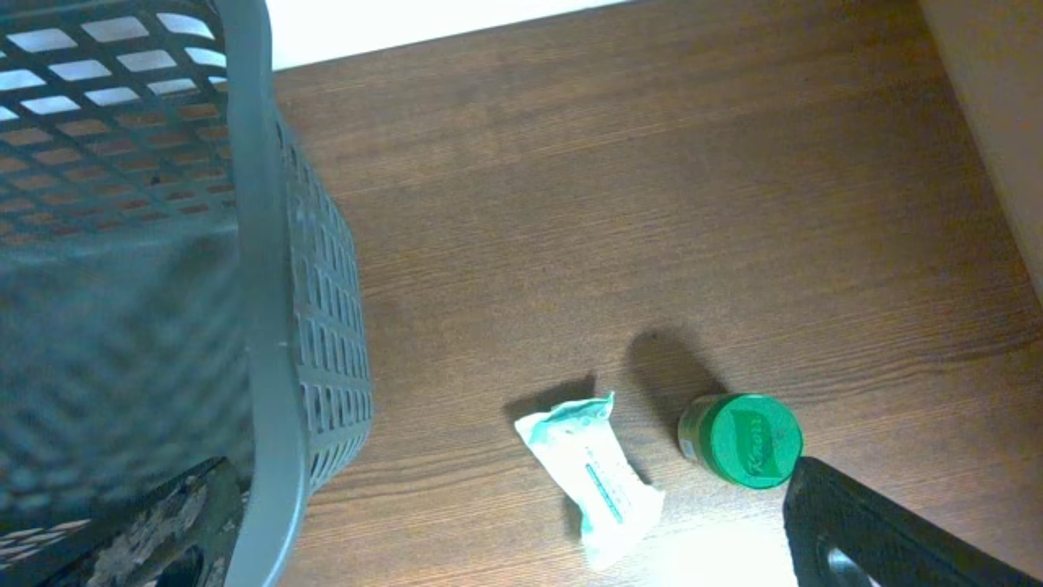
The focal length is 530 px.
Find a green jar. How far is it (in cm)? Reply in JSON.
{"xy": [740, 437], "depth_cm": 36.8}
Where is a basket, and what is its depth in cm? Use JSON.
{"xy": [183, 335], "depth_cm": 44.5}
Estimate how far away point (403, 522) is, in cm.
43.9
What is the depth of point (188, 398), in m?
0.435
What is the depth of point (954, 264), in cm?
47.5
